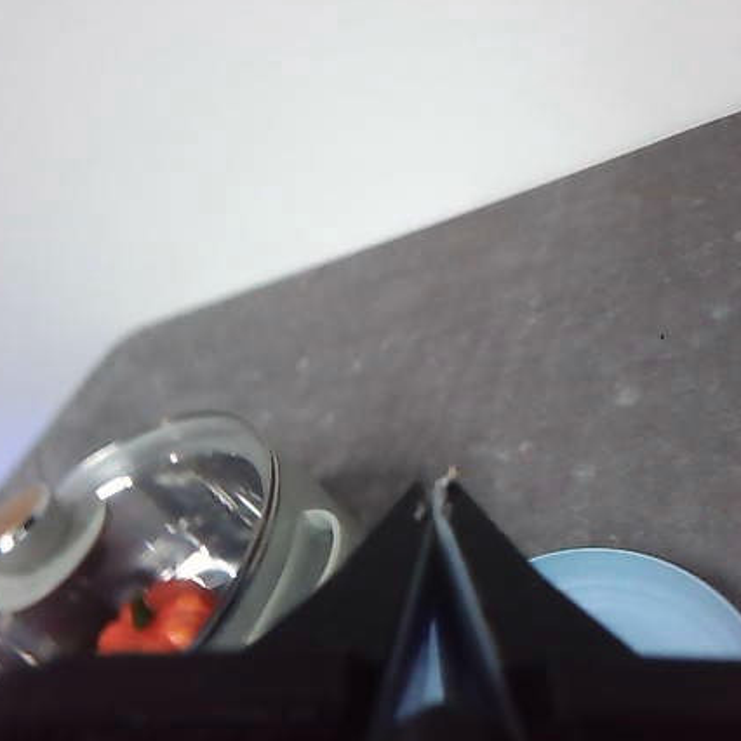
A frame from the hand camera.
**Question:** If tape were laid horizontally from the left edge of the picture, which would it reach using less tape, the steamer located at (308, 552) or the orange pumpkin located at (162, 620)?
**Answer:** the orange pumpkin

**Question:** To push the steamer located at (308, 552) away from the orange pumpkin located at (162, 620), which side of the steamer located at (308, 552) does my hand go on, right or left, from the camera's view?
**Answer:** left

